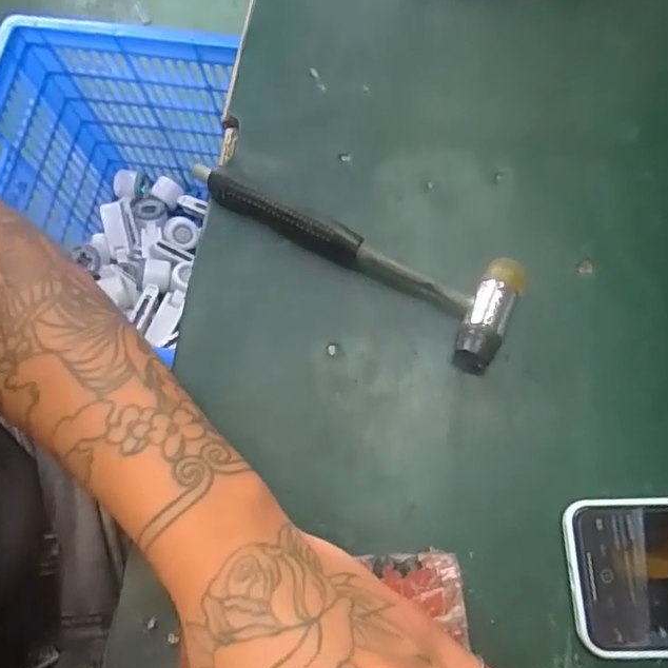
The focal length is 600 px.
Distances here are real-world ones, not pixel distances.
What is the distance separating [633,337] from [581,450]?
78 mm

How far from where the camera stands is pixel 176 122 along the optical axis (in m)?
1.012

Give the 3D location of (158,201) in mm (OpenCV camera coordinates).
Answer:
(-339, -256, 1153)

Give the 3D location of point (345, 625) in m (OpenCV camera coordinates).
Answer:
(0.004, 0.110, 0.229)

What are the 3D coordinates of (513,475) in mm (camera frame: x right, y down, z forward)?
(99, 78, 328)

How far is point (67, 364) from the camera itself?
0.275 metres

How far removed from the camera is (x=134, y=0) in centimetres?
134.2

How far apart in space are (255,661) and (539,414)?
0.204 meters

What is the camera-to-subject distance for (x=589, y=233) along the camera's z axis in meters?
0.369

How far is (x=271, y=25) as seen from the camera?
417mm

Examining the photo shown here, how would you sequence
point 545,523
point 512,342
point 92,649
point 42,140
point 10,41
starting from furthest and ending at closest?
1. point 42,140
2. point 10,41
3. point 92,649
4. point 512,342
5. point 545,523

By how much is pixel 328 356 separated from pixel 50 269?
155 mm

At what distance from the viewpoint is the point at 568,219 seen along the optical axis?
1.221 feet

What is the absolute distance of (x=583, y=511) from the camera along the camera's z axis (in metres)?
0.317

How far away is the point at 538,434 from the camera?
1.103 ft

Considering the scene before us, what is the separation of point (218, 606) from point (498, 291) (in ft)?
0.703

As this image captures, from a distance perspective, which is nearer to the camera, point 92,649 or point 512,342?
point 512,342

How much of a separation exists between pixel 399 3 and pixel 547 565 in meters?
0.377

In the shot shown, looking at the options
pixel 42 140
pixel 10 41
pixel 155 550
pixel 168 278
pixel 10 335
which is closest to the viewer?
pixel 155 550

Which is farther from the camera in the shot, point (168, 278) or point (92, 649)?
point (168, 278)

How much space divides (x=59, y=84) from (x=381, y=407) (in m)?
0.887

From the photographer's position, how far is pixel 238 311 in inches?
14.20

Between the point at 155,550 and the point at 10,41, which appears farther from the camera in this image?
the point at 10,41
